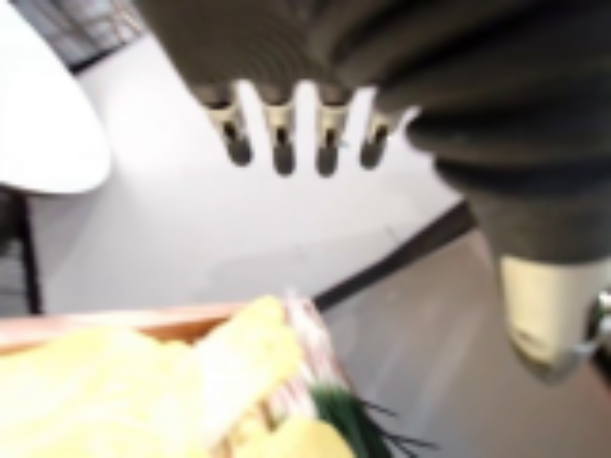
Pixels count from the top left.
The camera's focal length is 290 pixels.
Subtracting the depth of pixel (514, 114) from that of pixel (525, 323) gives 0.073 m.
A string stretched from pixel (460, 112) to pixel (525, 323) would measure 0.120 m.
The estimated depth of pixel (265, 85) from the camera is 0.084 m.
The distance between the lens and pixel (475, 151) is 0.072 m.
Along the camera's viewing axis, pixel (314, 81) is 0.082 m out.
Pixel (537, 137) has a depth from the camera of 0.066 m.
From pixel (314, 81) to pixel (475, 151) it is 0.047 m.
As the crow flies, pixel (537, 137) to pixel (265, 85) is 0.071 m.
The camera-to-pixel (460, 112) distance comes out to 0.072 m.
